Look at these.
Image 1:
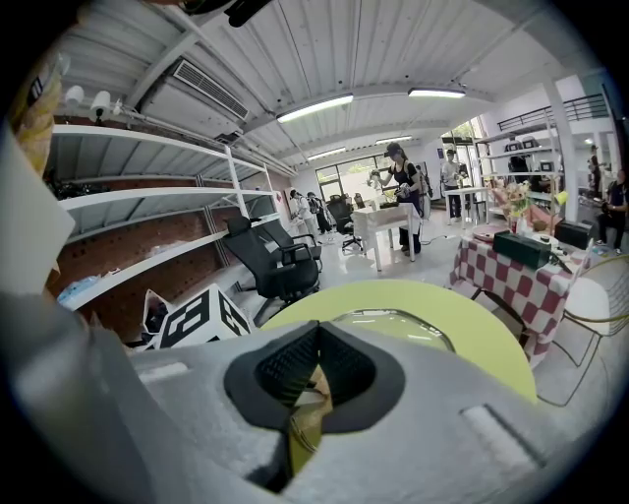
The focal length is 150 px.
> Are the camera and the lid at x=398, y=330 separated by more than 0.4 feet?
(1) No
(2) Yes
2
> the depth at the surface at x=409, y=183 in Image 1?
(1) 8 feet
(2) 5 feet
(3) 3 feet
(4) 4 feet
2
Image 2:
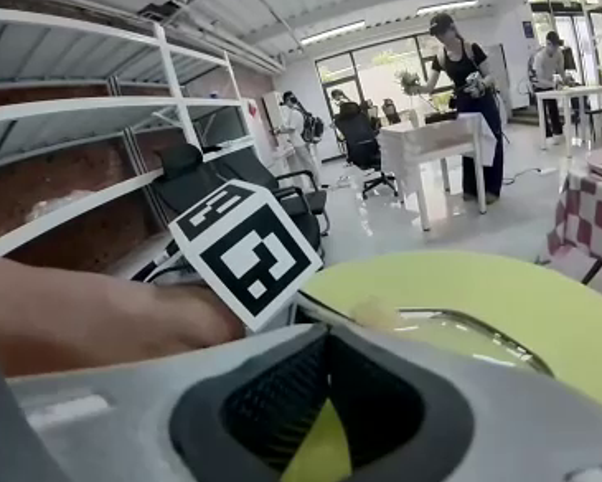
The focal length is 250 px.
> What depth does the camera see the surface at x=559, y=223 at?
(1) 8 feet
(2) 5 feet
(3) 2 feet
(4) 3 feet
3
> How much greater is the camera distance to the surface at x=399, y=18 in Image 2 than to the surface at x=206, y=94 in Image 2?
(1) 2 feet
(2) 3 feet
2
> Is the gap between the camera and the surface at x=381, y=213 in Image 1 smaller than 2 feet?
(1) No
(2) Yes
1
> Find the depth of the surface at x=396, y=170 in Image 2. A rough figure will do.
6 feet.
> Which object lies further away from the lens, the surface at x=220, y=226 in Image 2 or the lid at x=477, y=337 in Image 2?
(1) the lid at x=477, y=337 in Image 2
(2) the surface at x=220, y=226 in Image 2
1
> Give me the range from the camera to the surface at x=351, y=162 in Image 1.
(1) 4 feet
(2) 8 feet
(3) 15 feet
3
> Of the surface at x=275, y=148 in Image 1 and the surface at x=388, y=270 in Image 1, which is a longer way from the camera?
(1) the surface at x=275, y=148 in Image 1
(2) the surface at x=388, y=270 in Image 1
1
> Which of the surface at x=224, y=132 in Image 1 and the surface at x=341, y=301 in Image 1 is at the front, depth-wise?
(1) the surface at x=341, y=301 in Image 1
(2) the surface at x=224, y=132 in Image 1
1
